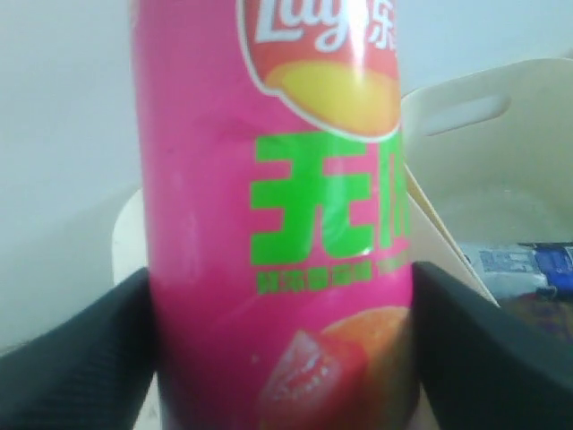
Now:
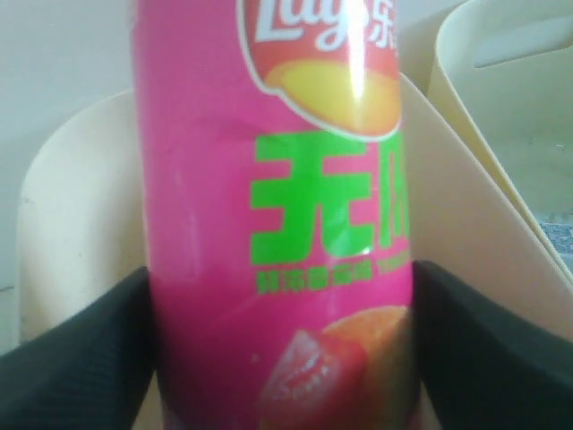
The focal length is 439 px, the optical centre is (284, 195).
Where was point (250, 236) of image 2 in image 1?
moved
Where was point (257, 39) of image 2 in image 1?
moved
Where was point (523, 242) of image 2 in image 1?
[449, 252]
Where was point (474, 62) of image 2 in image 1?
[425, 131]
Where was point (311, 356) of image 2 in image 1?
moved
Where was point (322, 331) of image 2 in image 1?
moved
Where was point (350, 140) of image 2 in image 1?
moved
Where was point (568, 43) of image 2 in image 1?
[497, 114]
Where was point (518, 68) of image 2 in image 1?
[462, 134]
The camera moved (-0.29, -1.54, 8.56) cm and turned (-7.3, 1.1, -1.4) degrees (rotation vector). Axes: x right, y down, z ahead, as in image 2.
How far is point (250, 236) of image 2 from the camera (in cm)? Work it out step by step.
Match in image 1: it moved, so can't triangulate
Estimated depth ~ 8.4 cm
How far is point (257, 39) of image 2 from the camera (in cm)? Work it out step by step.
Match in image 1: it moved, so can't triangulate
Estimated depth ~ 8.3 cm
